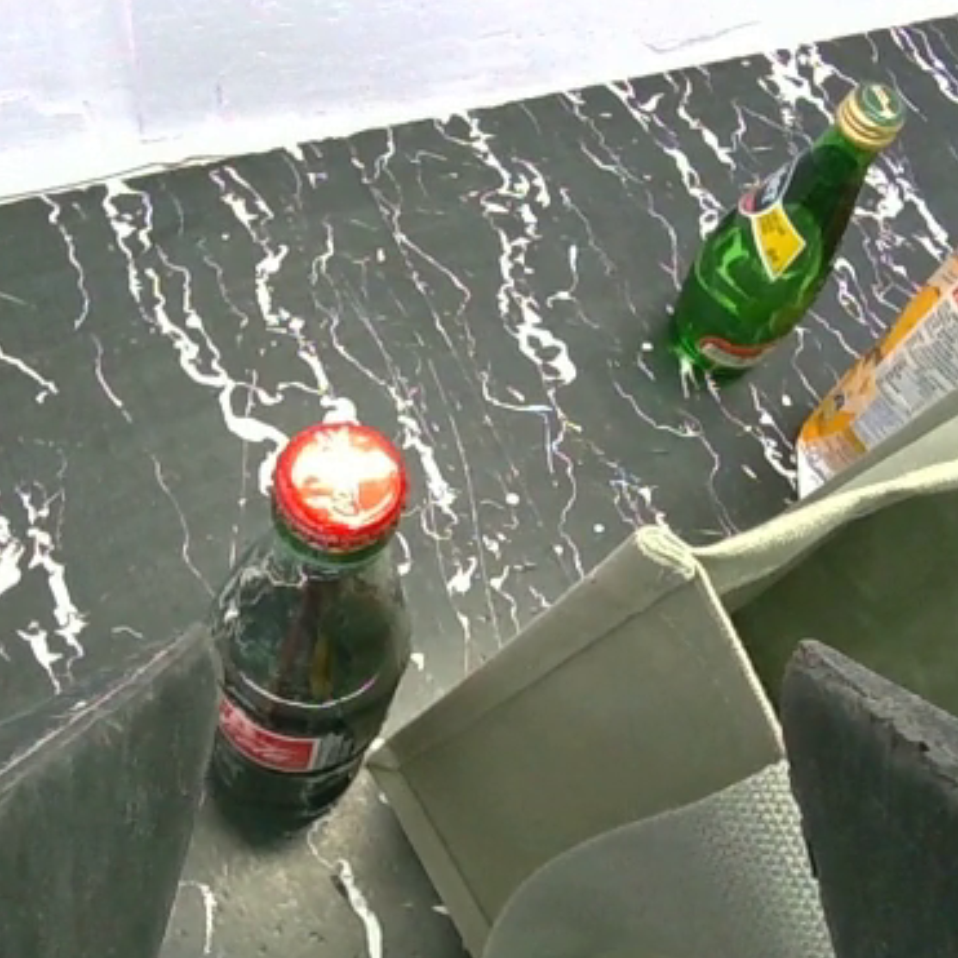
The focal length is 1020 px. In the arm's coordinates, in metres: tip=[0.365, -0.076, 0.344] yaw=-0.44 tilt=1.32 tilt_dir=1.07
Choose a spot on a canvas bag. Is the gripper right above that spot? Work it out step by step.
Canvas bag: pixel (608, 744)
Where the gripper would land: (309, 891)
Gap right in the picture ~ 0.058 m
Gap up in the picture ~ 0.017 m
Picture right, in the arm's axes = (cos(yaw), sin(yaw)) = (cos(-0.44), sin(-0.44)) = (0.905, -0.426)
Picture up, in the arm's axes = (-sin(yaw), cos(yaw)) = (0.426, 0.905)
Move = gap right * picture right + gap up * picture up = 0.058 * (0.905, -0.426) + 0.017 * (0.426, 0.905) = (0.060, -0.009) m
Target = tip + move = (0.365, -0.076) + (0.060, -0.009) = (0.425, -0.085) m
Distance to move = sqrt(0.060**2 + (-0.009)**2) = 0.061 m
Lined up (within 0.02 m)? 0.061 >= 0.02, so no
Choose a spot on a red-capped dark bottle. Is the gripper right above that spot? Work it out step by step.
Red-capped dark bottle: pixel (308, 613)
Where the gripper would land: (309, 891)
Gap right in the picture ~ -0.022 m
Gap up in the picture ~ 0.043 m
Picture right, in the arm's axes = (cos(yaw), sin(yaw)) = (cos(-0.44), sin(-0.44)) = (0.905, -0.426)
Picture up, in the arm's axes = (-sin(yaw), cos(yaw)) = (0.426, 0.905)
Move = gap right * picture right + gap up * picture up = -0.022 * (0.905, -0.426) + 0.043 * (0.426, 0.905) = (-0.002, 0.048) m
Target = tip + move = (0.365, -0.076) + (-0.002, 0.048) = (0.363, -0.028) m
Distance to move = sqrt((-0.002)**2 + 0.048**2) = 0.048 m
Lined up (within 0.02 m)? 0.048 >= 0.02, so no
